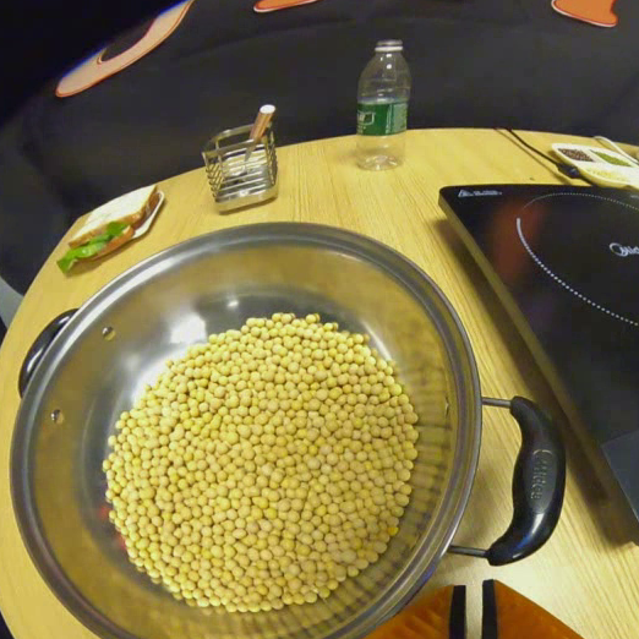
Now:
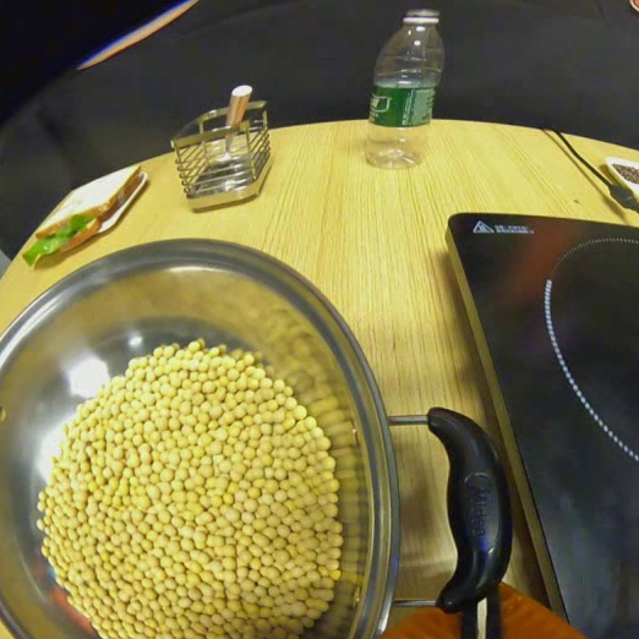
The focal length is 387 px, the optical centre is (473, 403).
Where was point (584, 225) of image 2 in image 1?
[538, 187]
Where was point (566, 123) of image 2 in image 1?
[514, 120]
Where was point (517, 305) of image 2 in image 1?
[502, 235]
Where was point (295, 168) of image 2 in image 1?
[300, 176]
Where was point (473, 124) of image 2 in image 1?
[436, 131]
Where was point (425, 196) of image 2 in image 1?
[413, 187]
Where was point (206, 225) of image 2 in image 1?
[235, 223]
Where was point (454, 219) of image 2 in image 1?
[443, 191]
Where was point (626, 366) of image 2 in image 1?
[585, 263]
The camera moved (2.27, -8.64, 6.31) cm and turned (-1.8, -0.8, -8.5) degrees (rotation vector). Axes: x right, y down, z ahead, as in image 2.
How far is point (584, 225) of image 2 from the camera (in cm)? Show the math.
In image 1: (538, 187)
Lens distortion: too large to triangulate
Depth ≈ 23.2 cm
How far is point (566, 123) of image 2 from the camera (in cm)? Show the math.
In image 1: (514, 120)
Lens distortion: too large to triangulate
Depth ≈ 44.7 cm
